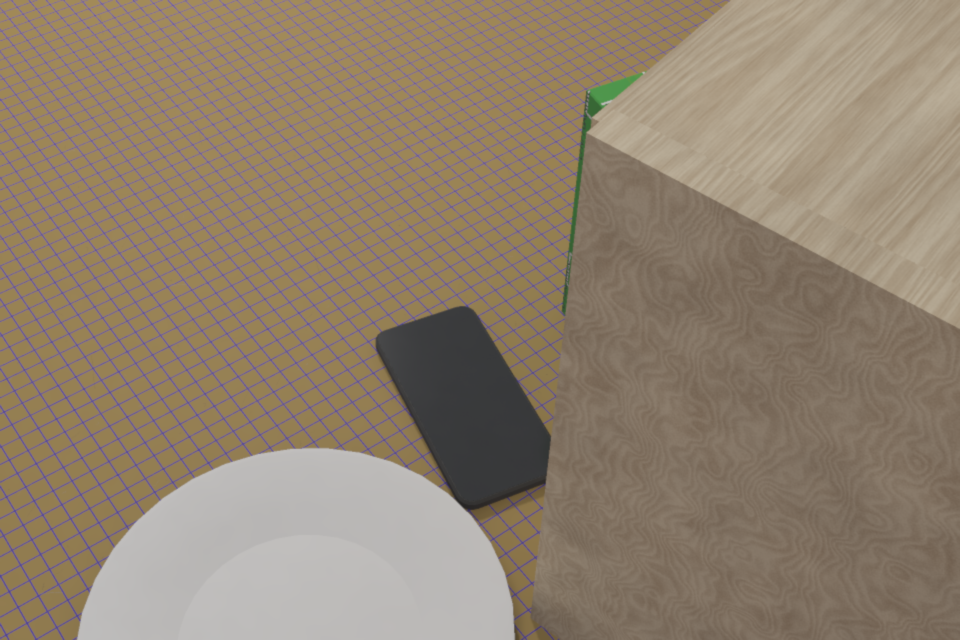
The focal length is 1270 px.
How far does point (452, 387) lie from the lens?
30.93 inches

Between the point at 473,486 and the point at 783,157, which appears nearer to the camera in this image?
the point at 783,157

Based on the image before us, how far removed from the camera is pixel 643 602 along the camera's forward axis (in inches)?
23.65

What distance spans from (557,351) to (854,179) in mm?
409

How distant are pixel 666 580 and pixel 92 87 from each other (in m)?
0.63

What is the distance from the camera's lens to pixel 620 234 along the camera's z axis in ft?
1.49

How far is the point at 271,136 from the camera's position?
0.95 m

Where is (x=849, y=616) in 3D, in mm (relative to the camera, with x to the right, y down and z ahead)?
(146, 117, 500)

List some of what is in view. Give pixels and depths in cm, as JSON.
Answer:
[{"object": "phone", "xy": [467, 406], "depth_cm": 77.6}]

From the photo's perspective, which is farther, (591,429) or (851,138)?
(591,429)

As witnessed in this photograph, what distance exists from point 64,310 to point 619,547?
16.98 inches

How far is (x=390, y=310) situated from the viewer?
83.7 centimetres

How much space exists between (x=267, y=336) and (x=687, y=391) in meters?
0.40

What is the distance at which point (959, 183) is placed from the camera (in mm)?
422

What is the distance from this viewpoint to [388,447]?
2.508ft

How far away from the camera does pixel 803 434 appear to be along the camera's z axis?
1.487 ft

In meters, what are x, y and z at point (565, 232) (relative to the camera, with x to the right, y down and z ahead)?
(0.060, -0.062, 0.890)

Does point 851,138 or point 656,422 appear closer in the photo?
point 851,138
